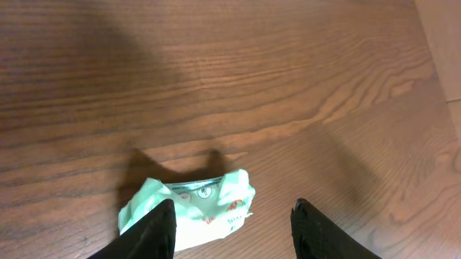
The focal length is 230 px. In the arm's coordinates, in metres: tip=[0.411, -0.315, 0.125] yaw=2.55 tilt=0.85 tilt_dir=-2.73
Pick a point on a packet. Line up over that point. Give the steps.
Packet: pixel (188, 208)
Spot straight below the gripper: (152, 196)
Error right in the image ~ 0.016 m
Error up in the image ~ -0.007 m
Image right, in the arm's axes = (cos(yaw), sin(yaw)) = (cos(2.55), sin(2.55)) = (-0.830, 0.558)
Image up, in the arm's axes = (-sin(yaw), cos(yaw)) = (-0.558, -0.830)
Move = error right * image right + error up * image up = 0.016 * (-0.830, 0.558) + (-0.007) * (-0.558, -0.830) = (-0.009, 0.015) m
Target = tip + move = (0.411, -0.315) + (-0.009, 0.015) = (0.402, -0.300) m
Distance to move = sqrt((-0.009)**2 + 0.015**2) = 0.017 m
Lined up already (within 0.02 m)? 0.017 < 0.02, so yes
